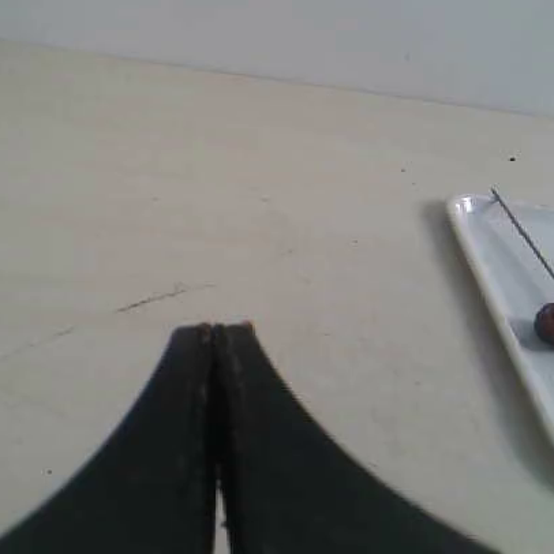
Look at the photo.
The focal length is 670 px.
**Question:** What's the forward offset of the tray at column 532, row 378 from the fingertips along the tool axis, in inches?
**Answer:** Roughly 8.2 inches.

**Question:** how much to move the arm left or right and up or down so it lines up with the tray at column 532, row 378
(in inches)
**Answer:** Roughly 7.0 inches right and 5.9 inches down.

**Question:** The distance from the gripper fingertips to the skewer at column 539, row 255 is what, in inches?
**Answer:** Close to 17.1 inches.

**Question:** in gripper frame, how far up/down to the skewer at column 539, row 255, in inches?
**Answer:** It's 5.4 inches down in the gripper's frame.

